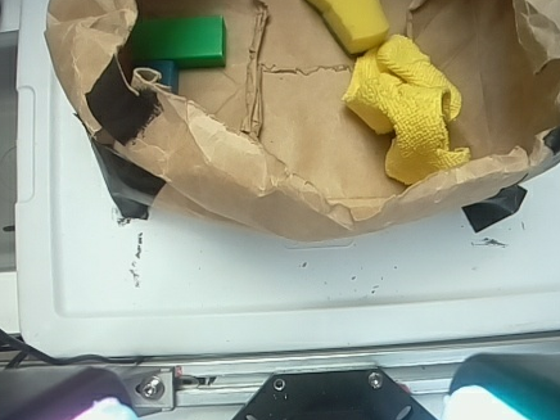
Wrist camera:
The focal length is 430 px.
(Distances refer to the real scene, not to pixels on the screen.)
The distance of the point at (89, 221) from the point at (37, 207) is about 39 mm.
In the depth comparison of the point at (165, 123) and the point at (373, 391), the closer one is the point at (165, 123).
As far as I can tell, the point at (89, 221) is 287 mm from the camera.
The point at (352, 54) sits 299 mm from the camera.
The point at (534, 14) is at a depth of 200 mm.
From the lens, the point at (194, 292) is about 279 mm away.
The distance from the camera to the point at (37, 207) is 288 mm.
